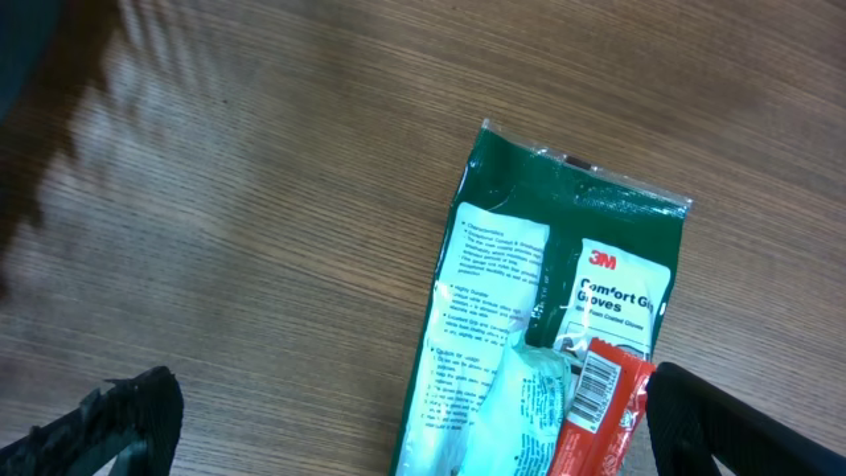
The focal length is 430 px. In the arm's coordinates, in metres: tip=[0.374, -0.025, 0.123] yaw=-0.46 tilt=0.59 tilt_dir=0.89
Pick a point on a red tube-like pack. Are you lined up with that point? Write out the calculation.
Red tube-like pack: at (606, 414)
Spot straight below the gripper: (383, 332)
Error right in the picture: about 0.096 m
Error up in the picture: about -0.031 m
Picture right, in the arm's axes = (cos(yaw), sin(yaw)) = (cos(-0.46), sin(-0.46)) = (0.896, -0.444)
Picture up, in the arm's axes = (-sin(yaw), cos(yaw)) = (0.444, 0.896)
Move = error right * picture right + error up * picture up = 0.096 * (0.896, -0.444) + (-0.031) * (0.444, 0.896) = (0.072, -0.070) m
Goal = tip + move = (0.374, -0.025) + (0.072, -0.070) = (0.446, -0.095) m
Distance to move = sqrt(0.072^2 + (-0.070)^2) = 0.100 m
Lined up (within 0.02 m)? 0.100 >= 0.02, so no
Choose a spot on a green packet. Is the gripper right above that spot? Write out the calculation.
Green packet: at (559, 258)
Spot straight below the gripper: (383, 332)
Error right in the picture: about 0.093 m
Error up in the picture: about 0.040 m
Picture right, in the arm's axes = (cos(yaw), sin(yaw)) = (cos(-0.46), sin(-0.46)) = (0.896, -0.444)
Picture up, in the arm's axes = (-sin(yaw), cos(yaw)) = (0.444, 0.896)
Move = error right * picture right + error up * picture up = 0.093 * (0.896, -0.444) + 0.040 * (0.444, 0.896) = (0.101, -0.005) m
Goal = tip + move = (0.374, -0.025) + (0.101, -0.005) = (0.475, -0.030) m
Distance to move = sqrt(0.101^2 + (-0.005)^2) = 0.101 m
Lined up (within 0.02 m)? 0.101 >= 0.02, so no
